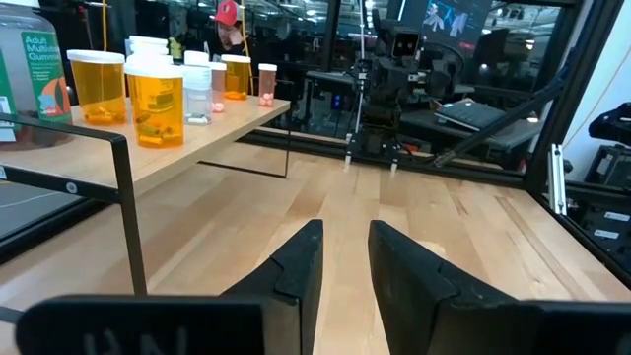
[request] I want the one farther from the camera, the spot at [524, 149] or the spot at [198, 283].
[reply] the spot at [524, 149]
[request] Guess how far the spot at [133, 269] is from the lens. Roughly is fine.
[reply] 9 in
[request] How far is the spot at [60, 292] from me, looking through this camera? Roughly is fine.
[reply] 12 in
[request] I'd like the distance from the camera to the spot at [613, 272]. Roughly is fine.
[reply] 17 in
